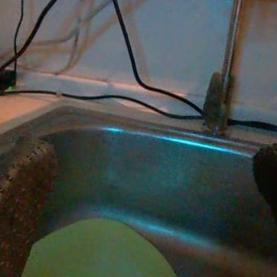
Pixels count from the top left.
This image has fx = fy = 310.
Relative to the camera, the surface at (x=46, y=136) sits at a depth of 436 millimeters.
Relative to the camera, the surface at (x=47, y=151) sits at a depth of 91 millimeters.
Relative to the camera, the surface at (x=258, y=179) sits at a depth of 100 millimeters.
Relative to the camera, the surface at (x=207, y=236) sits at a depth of 464 millimeters.
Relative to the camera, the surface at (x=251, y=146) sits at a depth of 431 millimeters.
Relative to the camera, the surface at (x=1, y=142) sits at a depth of 396 millimeters.
